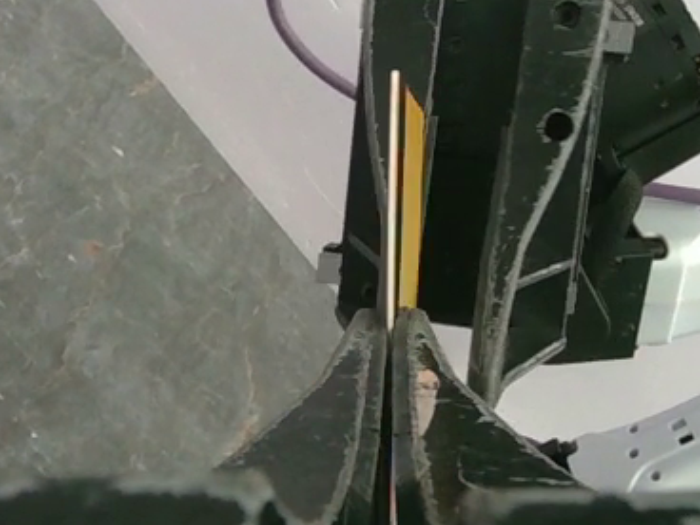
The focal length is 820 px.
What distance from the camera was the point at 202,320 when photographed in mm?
567

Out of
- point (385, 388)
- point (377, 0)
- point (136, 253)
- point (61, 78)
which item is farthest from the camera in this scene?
point (61, 78)

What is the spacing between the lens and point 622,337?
1.145 ft

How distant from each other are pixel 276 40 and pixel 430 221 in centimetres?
56.0

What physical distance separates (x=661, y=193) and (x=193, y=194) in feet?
1.317

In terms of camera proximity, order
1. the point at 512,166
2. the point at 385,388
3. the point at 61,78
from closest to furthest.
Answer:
the point at 385,388 → the point at 512,166 → the point at 61,78

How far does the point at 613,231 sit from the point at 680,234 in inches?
1.75

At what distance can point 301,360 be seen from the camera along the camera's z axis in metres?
0.638

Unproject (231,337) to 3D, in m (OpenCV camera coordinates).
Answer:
(-0.082, 0.052, 0.582)

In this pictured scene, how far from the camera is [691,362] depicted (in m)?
0.744

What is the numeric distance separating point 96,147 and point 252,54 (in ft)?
0.716

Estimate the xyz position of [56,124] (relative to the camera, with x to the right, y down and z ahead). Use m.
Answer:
(-0.202, -0.096, 0.576)

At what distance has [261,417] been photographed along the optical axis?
0.550 metres

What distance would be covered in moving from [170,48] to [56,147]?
0.258 metres

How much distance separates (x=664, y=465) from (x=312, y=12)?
1.628ft

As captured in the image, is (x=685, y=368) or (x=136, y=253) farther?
(x=685, y=368)

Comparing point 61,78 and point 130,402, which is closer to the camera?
point 130,402

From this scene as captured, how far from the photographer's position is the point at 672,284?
345mm

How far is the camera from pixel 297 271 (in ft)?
2.402

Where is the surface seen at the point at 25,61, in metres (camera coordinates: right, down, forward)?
(-0.232, -0.145, 0.599)

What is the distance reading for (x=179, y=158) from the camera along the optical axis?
69.0 centimetres

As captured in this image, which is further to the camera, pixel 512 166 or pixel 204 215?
pixel 204 215

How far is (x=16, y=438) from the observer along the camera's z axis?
0.389 meters
